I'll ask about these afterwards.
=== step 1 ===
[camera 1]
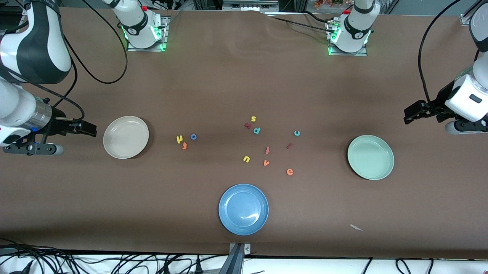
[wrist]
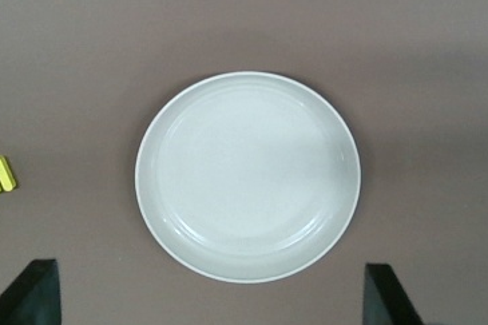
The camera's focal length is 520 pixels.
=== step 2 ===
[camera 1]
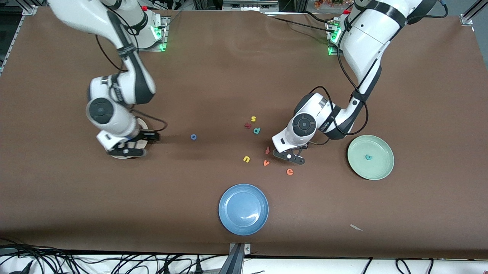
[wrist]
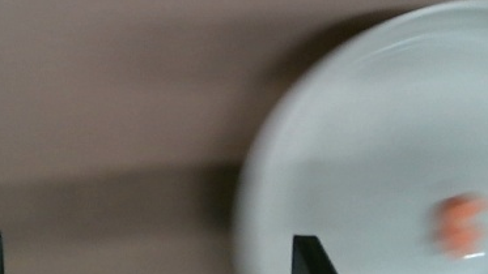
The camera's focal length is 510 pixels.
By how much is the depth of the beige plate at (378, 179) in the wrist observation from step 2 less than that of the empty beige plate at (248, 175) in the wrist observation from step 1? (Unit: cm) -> 23.0 cm
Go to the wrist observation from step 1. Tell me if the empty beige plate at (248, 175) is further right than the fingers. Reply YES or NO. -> YES
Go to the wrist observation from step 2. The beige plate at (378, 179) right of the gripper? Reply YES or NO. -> YES
